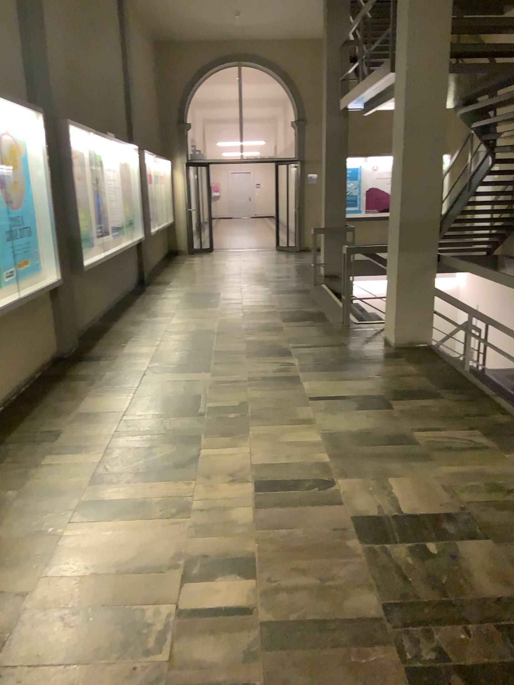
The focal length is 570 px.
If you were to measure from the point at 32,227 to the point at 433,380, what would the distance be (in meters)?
3.41

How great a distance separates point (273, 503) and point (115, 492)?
0.83 m

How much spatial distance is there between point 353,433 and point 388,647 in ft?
5.80

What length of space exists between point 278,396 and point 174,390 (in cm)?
82

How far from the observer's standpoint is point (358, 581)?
7.32ft

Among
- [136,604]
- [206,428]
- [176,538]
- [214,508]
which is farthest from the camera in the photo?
[206,428]

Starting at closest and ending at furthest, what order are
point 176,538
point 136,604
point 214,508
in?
point 136,604, point 176,538, point 214,508

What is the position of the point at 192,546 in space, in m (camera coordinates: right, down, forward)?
(-0.28, 0.93, 2.49)

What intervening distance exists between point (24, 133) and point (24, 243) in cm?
83

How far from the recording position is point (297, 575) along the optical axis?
7.46ft

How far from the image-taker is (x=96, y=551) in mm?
2459

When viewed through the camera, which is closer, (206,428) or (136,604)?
(136,604)

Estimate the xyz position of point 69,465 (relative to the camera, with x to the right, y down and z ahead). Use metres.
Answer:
(-1.07, 0.75, 3.25)

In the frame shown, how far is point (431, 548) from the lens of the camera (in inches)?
95.6

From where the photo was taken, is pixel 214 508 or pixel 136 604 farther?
pixel 214 508

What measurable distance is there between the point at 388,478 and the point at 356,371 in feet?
5.91

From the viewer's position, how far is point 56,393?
4.41 metres

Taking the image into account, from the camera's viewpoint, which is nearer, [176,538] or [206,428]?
[176,538]

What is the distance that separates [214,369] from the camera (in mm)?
4875

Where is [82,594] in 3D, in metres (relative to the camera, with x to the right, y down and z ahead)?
(-0.67, 1.00, 2.19)

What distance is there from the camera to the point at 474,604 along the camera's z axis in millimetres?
2096

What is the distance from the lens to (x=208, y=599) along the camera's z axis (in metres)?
2.15

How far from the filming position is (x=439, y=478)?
3.02 meters
